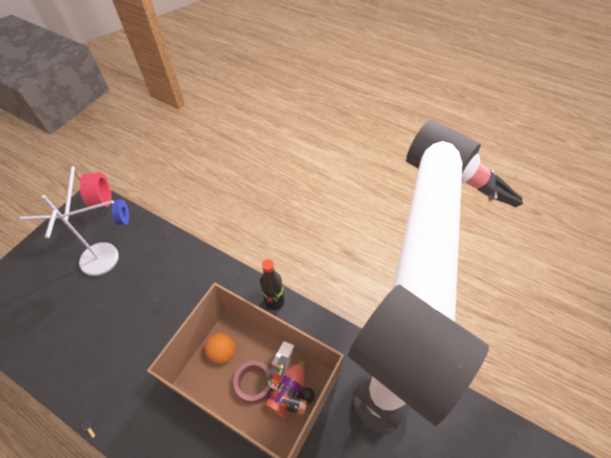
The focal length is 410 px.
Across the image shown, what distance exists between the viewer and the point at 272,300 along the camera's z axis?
1.15 m

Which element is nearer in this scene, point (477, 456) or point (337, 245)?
point (477, 456)

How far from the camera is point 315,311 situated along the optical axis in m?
1.21

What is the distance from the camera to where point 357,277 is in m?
2.06

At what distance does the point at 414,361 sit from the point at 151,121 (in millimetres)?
2676

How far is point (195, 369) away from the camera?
43.95 inches

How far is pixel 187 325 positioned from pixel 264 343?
0.23 metres

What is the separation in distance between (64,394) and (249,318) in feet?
1.72

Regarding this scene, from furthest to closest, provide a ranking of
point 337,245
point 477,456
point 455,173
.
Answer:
point 337,245, point 477,456, point 455,173

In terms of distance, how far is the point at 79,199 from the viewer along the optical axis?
4.748 feet

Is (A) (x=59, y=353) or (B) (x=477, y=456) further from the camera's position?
(A) (x=59, y=353)

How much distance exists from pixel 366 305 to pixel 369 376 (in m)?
1.05

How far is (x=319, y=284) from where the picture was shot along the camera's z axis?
2036mm

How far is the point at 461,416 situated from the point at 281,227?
4.537 ft

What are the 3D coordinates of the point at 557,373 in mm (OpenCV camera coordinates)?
(1095, 630, 1787)

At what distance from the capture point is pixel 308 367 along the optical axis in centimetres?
111.5

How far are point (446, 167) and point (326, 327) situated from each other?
60.9 cm

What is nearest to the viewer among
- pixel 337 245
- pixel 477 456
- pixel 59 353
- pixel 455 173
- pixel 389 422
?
pixel 455 173

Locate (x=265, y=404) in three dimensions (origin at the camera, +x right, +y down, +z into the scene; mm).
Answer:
(-99, 437, 1024)

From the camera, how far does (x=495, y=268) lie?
6.795 feet

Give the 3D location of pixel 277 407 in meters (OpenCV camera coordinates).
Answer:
(-0.069, 0.438, 1.004)

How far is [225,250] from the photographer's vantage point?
2.15 meters
